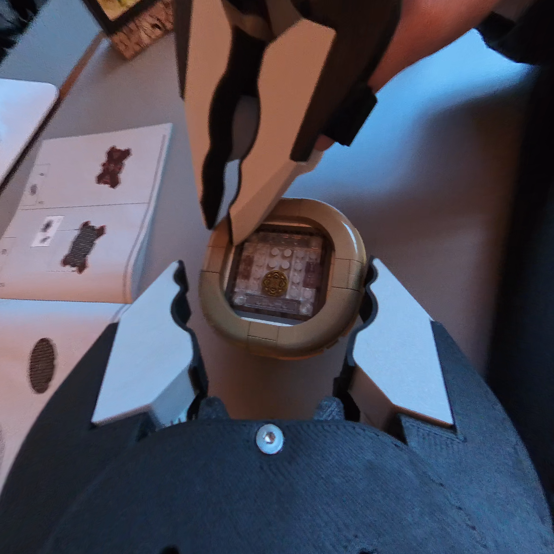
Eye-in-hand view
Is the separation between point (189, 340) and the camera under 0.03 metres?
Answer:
no
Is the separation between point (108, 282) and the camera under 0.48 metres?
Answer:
yes
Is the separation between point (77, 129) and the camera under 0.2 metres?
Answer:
no
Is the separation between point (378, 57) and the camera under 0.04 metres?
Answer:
no
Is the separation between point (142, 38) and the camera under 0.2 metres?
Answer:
no
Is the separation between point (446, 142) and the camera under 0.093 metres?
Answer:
no
